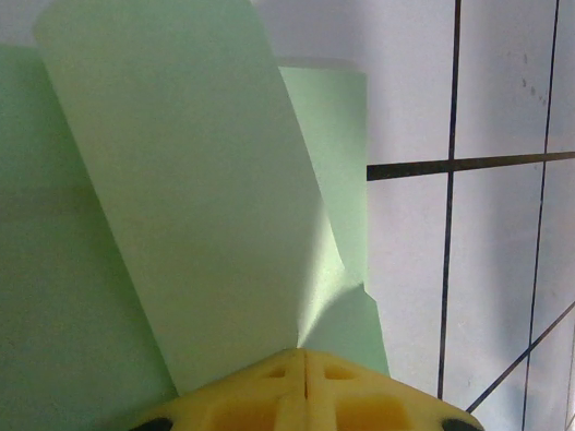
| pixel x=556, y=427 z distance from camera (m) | 0.290 |
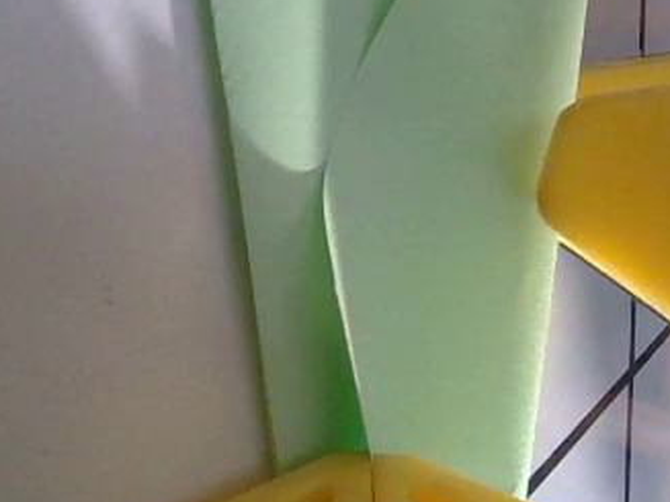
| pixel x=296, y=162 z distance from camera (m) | 0.088 |
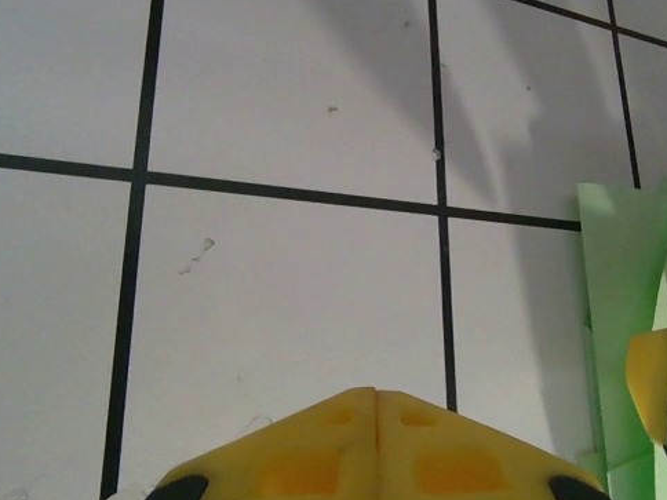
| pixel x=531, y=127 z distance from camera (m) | 0.212 |
